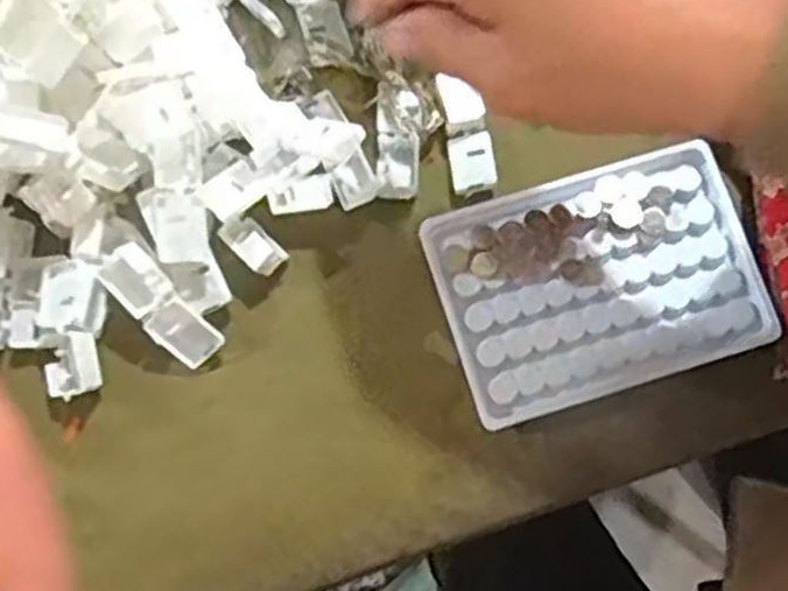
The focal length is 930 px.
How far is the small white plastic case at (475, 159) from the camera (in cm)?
40.6
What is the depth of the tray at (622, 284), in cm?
38.6
